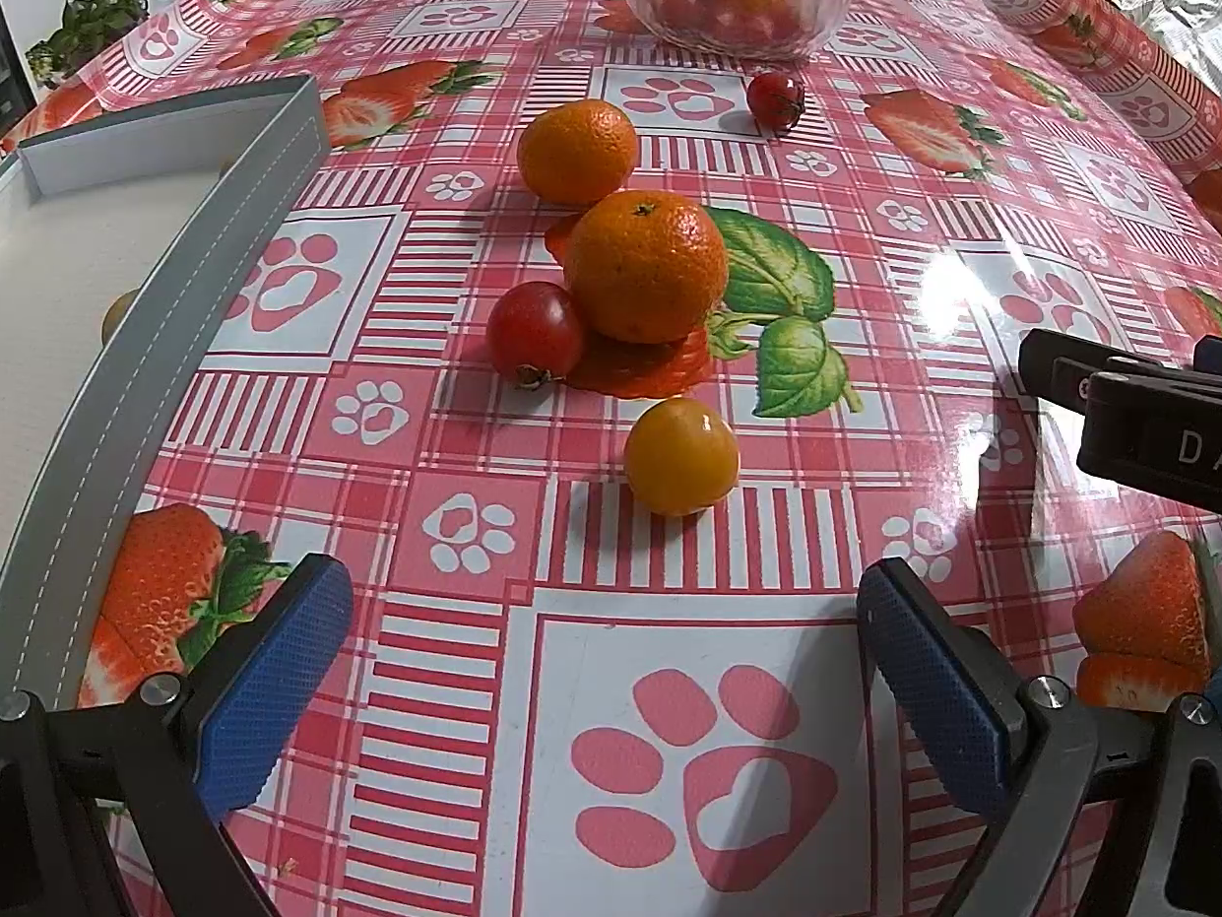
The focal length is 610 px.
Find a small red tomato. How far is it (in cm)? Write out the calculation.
Position in the image: (534, 324)
Opposite edges: (488, 351), (579, 316)
Apparent size = sqrt((579 - 488)^2 + (351 - 316)^2) = 97 px
True size: about 2.2 cm
Distance from the camera = focal length * true size / apparent size = 610 * 2.2 / 97 = 13.8 cm
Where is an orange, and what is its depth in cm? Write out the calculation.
Position in the image: (643, 257)
Opposite edges: (564, 266), (727, 266)
Apparent size = 727 - 564 = 163 px
True size: about 3.8 cm
Distance from the camera = focal length * true size / apparent size = 610 * 3.8 / 163 = 14.2 cm
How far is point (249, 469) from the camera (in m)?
0.13
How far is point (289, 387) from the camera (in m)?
0.14
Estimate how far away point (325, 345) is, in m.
0.15
